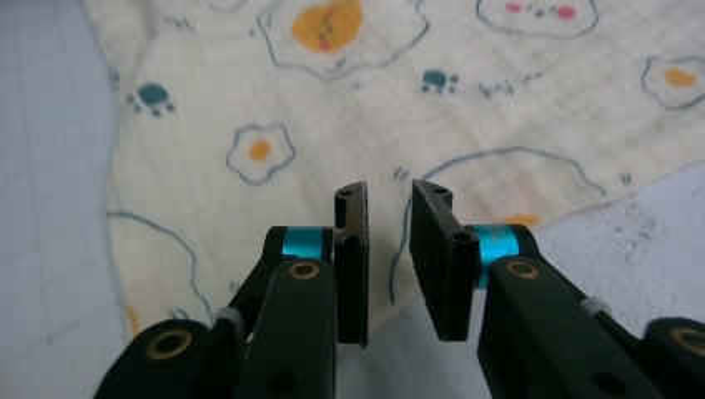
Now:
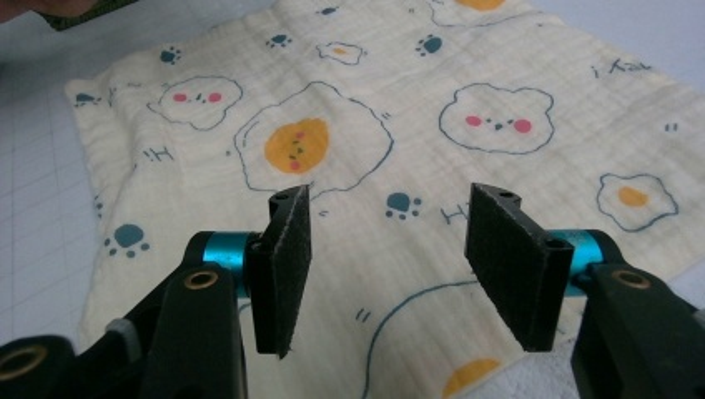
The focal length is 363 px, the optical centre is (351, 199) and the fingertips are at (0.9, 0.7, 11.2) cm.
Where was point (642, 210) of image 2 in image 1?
[689, 90]
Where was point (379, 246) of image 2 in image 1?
[416, 117]
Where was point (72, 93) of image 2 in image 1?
out of view
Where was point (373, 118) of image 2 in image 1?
[408, 2]
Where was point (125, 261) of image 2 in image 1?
[151, 120]
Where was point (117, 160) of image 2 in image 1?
[132, 33]
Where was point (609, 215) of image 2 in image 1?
[653, 94]
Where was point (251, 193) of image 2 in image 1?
[278, 70]
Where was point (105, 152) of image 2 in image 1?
[119, 24]
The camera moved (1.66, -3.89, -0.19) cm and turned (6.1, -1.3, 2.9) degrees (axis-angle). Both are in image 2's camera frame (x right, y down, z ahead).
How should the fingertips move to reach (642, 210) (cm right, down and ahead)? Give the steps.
Same point in image 1: (689, 90)
Lens distortion: small
With the camera's turn undone = (689, 90) rotated by (-6.1, 1.3, -2.9) degrees = (690, 112)
Disparity in y = 112 − 210 = -98 px
Pixels from centre = 112 − 199 = -87 px
Depth = (focal length × move down − pixels from centre × move ahead) / disparity = (363 × (-3.89) − (-87) × (-0.19)) / (-98) = (-1412.07 − 16.53) / (-98) = -1428.6 / (-98) = 14.6 cm
Right of the camera ≈ 11.9 cm
Down from the camera ≈ 0.5 cm
Offset = (right, down, depth) − fingertips = (11.9, 0.5, 14.6) − (0.9, 0.7, 11.2) = (11.0, -0.2, 3.4) cm
Would closing now pinch that exact spot? no
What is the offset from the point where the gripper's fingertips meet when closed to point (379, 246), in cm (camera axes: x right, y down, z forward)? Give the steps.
Same point in image 1: (416, 117)
Lens distortion: small
With the camera's turn undone = (416, 117) rotated by (-6.1, 1.3, -2.9) degrees = (420, 153)
Disparity in y = 153 − 246 = -93 px
Pixels from centre = 153 − 199 = -46 px
Depth = (focal length × move down − pixels from centre × move ahead) / disparity = (363 × (-3.89) − (-46) × (-0.19)) / (-93) = (-1412.07 − 8.74) / (-93) = -1420.81 / (-93) = 15.3 cm
Right of the camera = (x − centre x) × depth / focal length = (379 − 351) × 15.3 / 363 = 1.2 cm
Down from the camera = (y − centre y) × depth / focal length = (246 − 199) × 15.3 / 363 = 2.0 cm
Offset = (right, down, depth) − fingertips = (1.2, 2.0, 15.3) − (0.9, 0.7, 11.2) = (0.3, 1.3, 4.1) cm
Would closing now pinch that exact spot? no
